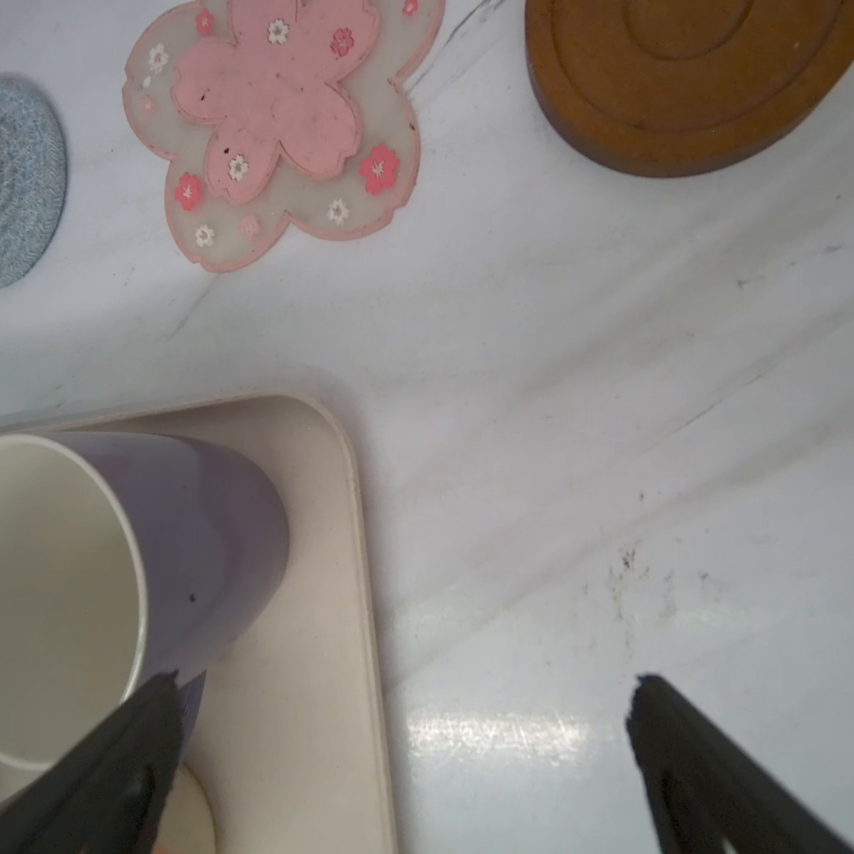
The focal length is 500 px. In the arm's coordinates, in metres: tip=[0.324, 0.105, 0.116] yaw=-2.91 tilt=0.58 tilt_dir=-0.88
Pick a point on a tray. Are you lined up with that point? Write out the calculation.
Tray: pixel (289, 738)
Going straight down, the gripper lands at: (471, 573)
Offset right in the image ≈ -0.078 m
Offset up in the image ≈ -0.069 m
Image right, in the arm's axes = (cos(yaw), sin(yaw)) = (cos(-2.91), sin(-2.91)) = (-0.973, -0.230)
Image up, in the arm's axes = (-sin(yaw), cos(yaw)) = (0.230, -0.973)
Move = offset right × image right + offset up × image up = -0.078 × (-0.973, -0.230) + (-0.069) × (0.230, -0.973) = (0.060, 0.085) m
New position = tip + move = (0.324, 0.105) + (0.060, 0.085) = (0.384, 0.190) m
Length of the move = √(0.060² + 0.085²) = 0.104 m
Lined up (within 0.02 m)? 0.104 ≥ 0.02, so no
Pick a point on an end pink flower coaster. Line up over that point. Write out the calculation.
End pink flower coaster: pixel (265, 98)
Going straight down, the gripper lands at: (471, 573)
Offset right in the image ≈ -0.088 m
Offset up in the image ≈ 0.189 m
Image right, in the arm's axes = (cos(yaw), sin(yaw)) = (cos(-2.91), sin(-2.91)) = (-0.973, -0.230)
Image up, in the arm's axes = (-sin(yaw), cos(yaw)) = (0.230, -0.973)
Move = offset right × image right + offset up × image up = -0.088 × (-0.973, -0.230) + 0.189 × (0.230, -0.973) = (0.129, -0.164) m
New position = tip + move = (0.324, 0.105) + (0.129, -0.164) = (0.453, -0.059) m
Length of the move = √(0.129² + (-0.164)²) = 0.209 m
Lined up before the move (within 0.02 m)? 0.209 ≥ 0.02, so no
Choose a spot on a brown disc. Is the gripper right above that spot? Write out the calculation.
Brown disc: pixel (672, 85)
Going straight down, the gripper lands at: (471, 573)
Offset right in the image ≈ 0.072 m
Offset up in the image ≈ 0.161 m
Image right, in the arm's axes = (cos(yaw), sin(yaw)) = (cos(-2.91), sin(-2.91)) = (-0.973, -0.230)
Image up, in the arm's axes = (-sin(yaw), cos(yaw)) = (0.230, -0.973)
Move = offset right × image right + offset up × image up = 0.072 × (-0.973, -0.230) + 0.161 × (0.230, -0.973) = (-0.033, -0.173) m
New position = tip + move = (0.324, 0.105) + (-0.033, -0.173) = (0.291, -0.068) m
Length of the move = √((-0.033)² + (-0.173)²) = 0.176 m
Lined up (within 0.02 m)? 0.176 ≥ 0.02, so no
